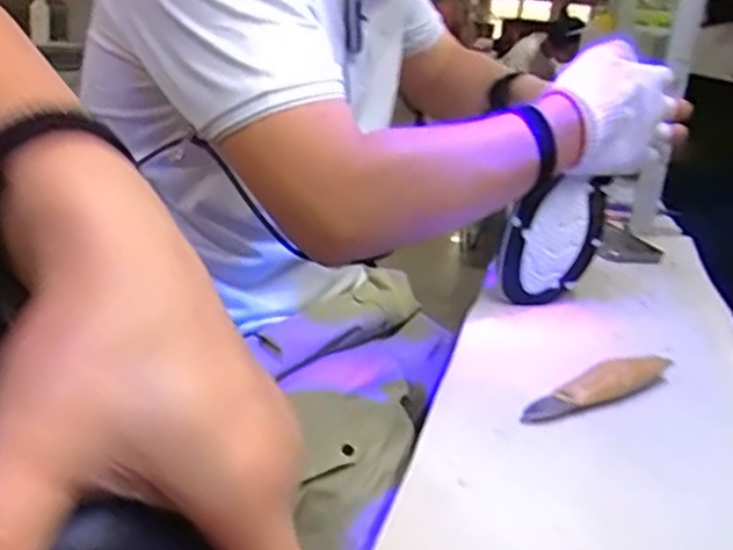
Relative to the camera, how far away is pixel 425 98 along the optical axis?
106.2cm

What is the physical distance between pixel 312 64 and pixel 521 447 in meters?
0.344

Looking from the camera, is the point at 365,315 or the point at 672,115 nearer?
the point at 672,115

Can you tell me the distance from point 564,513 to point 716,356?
13.37 inches

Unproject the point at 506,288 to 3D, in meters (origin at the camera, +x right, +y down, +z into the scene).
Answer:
(0.145, 0.014, 0.768)

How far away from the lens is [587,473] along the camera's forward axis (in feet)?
1.523

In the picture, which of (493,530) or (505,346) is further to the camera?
(505,346)

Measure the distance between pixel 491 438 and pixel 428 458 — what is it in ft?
0.195

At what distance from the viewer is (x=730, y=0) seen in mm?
1631

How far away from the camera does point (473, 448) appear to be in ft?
1.546

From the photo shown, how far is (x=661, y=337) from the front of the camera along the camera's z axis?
71.2 centimetres

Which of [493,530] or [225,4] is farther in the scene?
[225,4]

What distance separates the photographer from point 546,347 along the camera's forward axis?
646 mm

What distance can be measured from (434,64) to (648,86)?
1.312 ft

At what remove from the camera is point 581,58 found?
0.752m

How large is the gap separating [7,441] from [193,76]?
1.550ft

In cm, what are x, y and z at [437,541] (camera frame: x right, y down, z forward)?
(3.7, 13.7, 38.1)

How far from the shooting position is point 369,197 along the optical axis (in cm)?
59.3

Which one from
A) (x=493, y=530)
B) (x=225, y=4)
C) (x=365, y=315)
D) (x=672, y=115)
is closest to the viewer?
(x=493, y=530)

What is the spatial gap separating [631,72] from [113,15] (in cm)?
48.7

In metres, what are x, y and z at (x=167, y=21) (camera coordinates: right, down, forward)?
(-0.163, -0.208, 0.608)

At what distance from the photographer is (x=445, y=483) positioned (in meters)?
0.431

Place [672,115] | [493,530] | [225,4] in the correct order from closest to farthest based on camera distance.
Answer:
[493,530]
[225,4]
[672,115]
